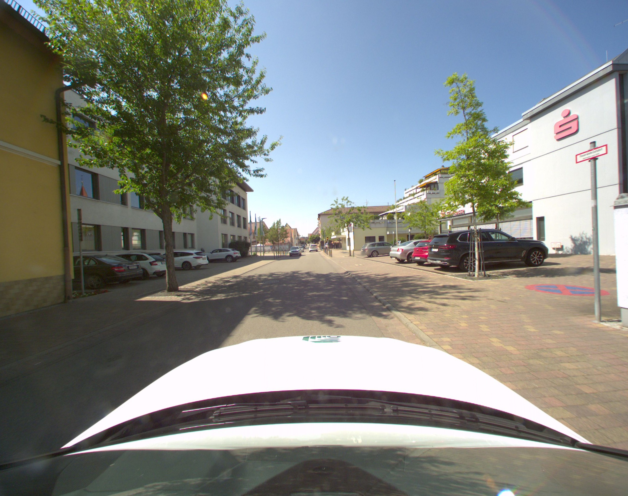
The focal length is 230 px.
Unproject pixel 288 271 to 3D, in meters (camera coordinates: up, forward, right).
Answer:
(-1.37, 13.17, -1.66)

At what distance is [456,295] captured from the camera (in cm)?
583

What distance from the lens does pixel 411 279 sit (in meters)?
8.71

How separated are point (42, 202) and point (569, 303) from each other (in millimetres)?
13200

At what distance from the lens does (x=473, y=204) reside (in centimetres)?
873

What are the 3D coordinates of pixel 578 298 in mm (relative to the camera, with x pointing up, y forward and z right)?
(-1093, 5042, 5580)

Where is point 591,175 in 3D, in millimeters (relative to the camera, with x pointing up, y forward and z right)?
(3755, 12662, 14709)

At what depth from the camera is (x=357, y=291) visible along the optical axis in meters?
7.58

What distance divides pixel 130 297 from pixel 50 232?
2803mm

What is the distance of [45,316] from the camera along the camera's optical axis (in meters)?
5.54

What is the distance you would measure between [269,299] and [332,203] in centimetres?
2354

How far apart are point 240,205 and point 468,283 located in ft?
119

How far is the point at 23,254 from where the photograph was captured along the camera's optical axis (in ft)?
20.2

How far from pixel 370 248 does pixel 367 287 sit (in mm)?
15499

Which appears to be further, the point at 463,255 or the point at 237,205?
the point at 237,205

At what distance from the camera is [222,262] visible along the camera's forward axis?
2350 centimetres

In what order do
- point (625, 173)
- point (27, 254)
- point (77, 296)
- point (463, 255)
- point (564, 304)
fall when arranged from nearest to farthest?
point (564, 304), point (27, 254), point (77, 296), point (463, 255), point (625, 173)

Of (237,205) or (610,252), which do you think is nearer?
(610,252)

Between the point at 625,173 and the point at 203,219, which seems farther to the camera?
the point at 203,219

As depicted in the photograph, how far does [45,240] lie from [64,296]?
67.0 inches

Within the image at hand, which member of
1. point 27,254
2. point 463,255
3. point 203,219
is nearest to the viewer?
point 27,254

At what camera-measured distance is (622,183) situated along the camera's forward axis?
11.6 meters

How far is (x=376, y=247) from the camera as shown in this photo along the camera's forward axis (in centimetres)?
2304
